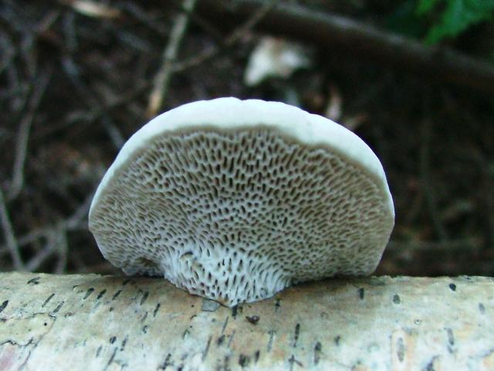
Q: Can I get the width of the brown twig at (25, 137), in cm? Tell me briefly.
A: Close to 0.4 centimeters.
